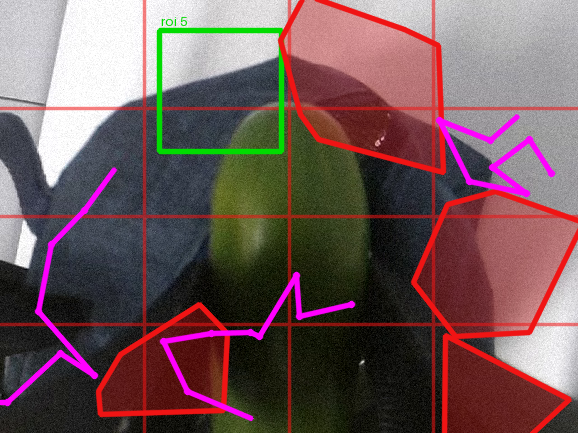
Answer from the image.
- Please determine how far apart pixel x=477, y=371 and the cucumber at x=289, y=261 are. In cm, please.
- about 4.0 centimetres
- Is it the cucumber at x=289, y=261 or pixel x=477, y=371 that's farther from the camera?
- the cucumber at x=289, y=261
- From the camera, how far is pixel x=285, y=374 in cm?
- about 9.7 centimetres
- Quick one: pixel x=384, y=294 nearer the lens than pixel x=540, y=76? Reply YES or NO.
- YES
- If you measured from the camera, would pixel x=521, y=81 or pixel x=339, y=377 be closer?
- pixel x=339, y=377
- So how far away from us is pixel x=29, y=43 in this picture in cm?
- about 56.9 centimetres
